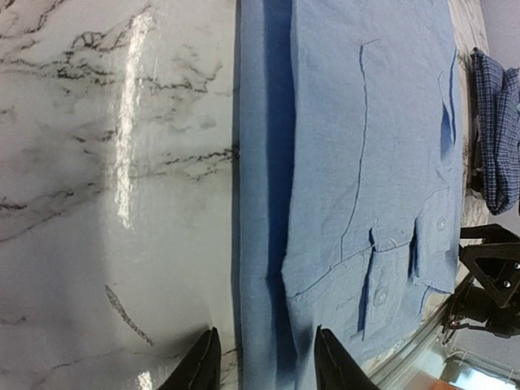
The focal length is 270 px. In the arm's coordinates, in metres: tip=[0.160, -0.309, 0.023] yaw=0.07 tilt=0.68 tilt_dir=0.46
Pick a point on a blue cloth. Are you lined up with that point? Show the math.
Blue cloth: pixel (351, 148)
Spot straight below the gripper: (250, 328)
Gap right in the image ≈ 0.056 m
Gap up in the image ≈ 0.069 m
Image right, in the arm's axes = (cos(yaw), sin(yaw)) = (cos(0.07), sin(0.07)) = (0.998, 0.070)
Image up, in the arm's axes = (-sin(yaw), cos(yaw)) = (-0.070, 0.998)
Move = gap right · image right + gap up · image up = 0.056 · (0.998, 0.070) + 0.069 · (-0.070, 0.998) = (0.051, 0.073) m
New position = tip + move = (0.160, -0.309) + (0.051, 0.073) = (0.211, -0.236) m
Length of the move = √(0.051² + 0.073²) = 0.089 m
Lined up (within 0.02 m)? 0.089 ≥ 0.02, so no
